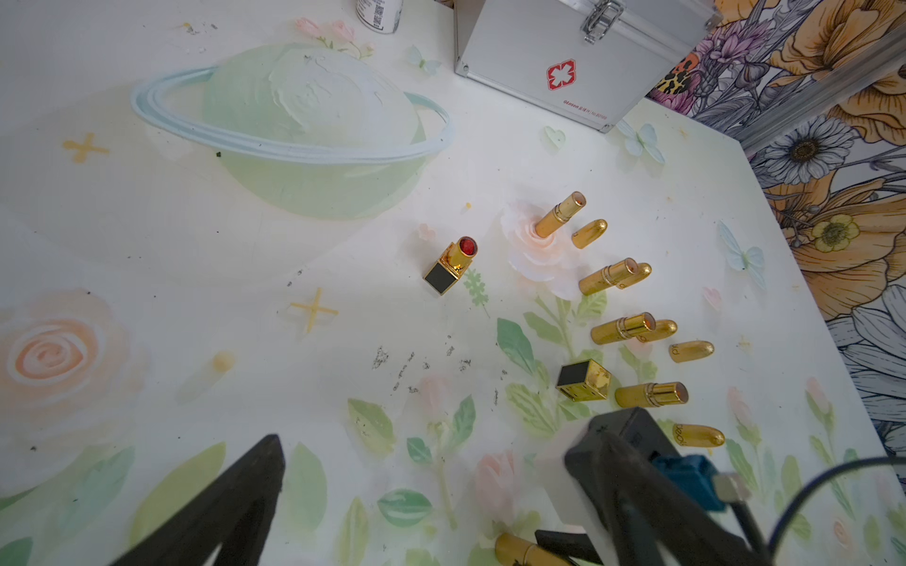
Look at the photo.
Measured from the fingertips, the square black-gold lipstick is 16.6 centimetres away.
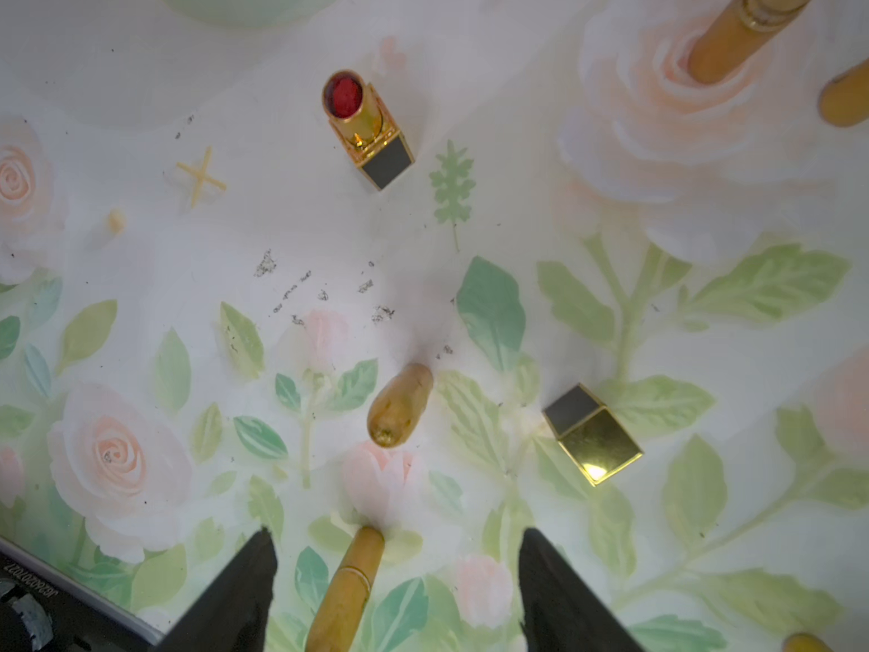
Measured from the fingertips, the thin gold tube is 9.8 centimetres away.
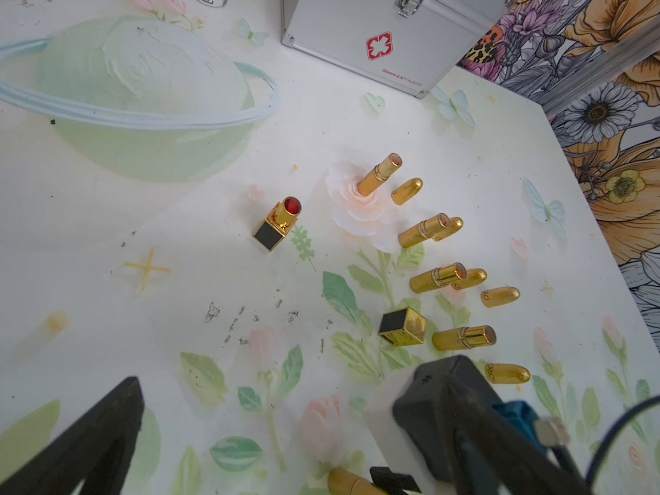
Measured from the fingertips, the square lipstick at (278, 222) is 16.7 centimetres away.
